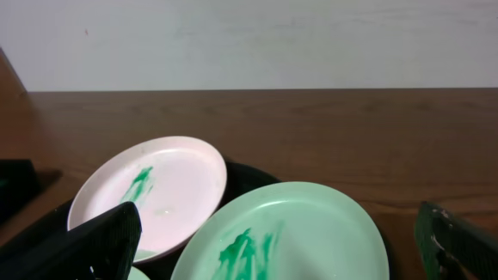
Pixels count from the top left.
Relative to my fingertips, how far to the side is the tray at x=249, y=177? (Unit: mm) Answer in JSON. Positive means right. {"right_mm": -33}
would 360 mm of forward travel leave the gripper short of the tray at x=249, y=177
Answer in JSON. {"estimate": false}
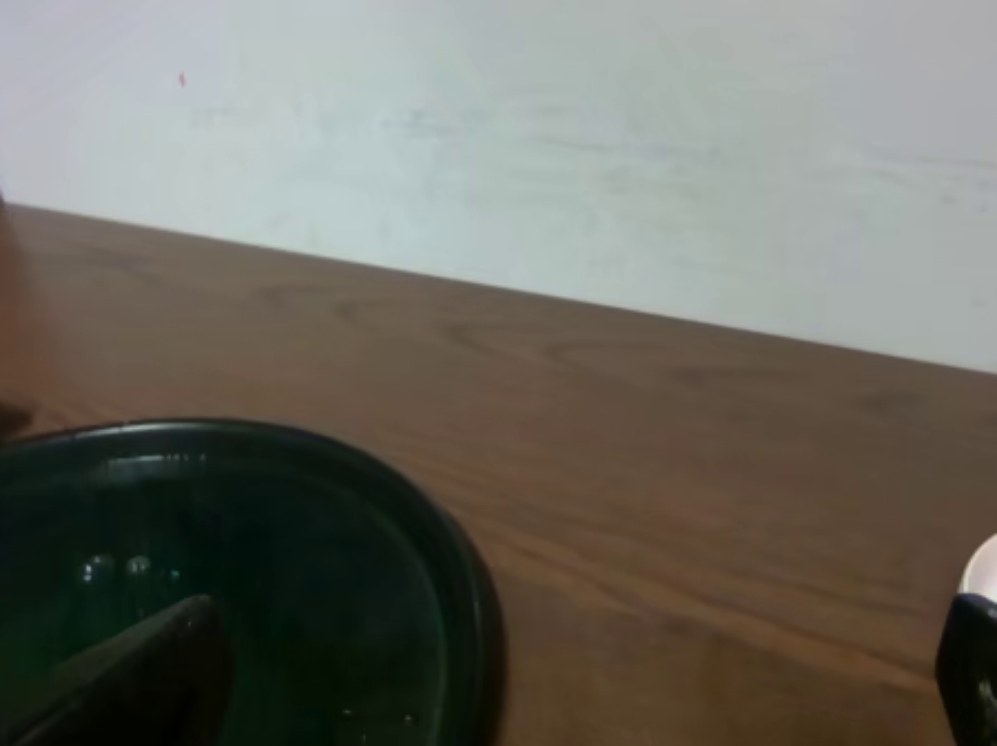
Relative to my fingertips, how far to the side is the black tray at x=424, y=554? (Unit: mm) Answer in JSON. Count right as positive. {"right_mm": -72}
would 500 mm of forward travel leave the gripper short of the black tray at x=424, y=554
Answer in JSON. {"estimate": false}
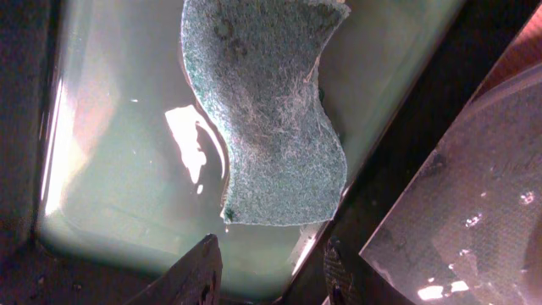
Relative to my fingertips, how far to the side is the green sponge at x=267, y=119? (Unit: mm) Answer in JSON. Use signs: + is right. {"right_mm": -2}
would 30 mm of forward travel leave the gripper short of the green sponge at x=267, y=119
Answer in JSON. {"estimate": true}
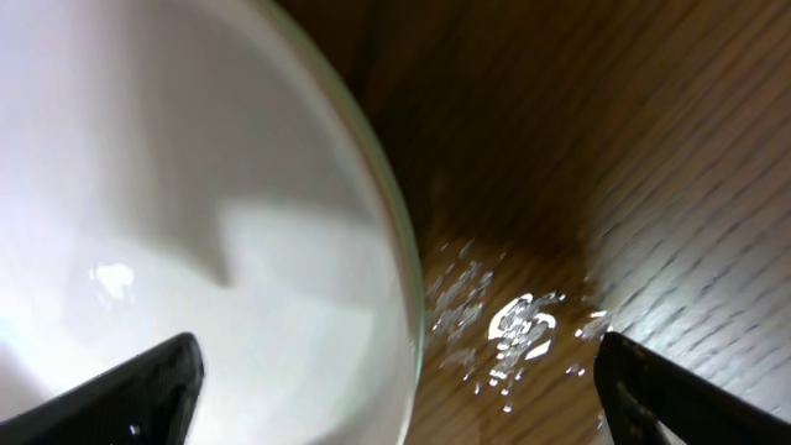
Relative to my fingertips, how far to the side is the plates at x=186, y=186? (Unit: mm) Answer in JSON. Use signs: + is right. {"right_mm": -63}
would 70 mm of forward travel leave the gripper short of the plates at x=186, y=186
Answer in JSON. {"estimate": false}
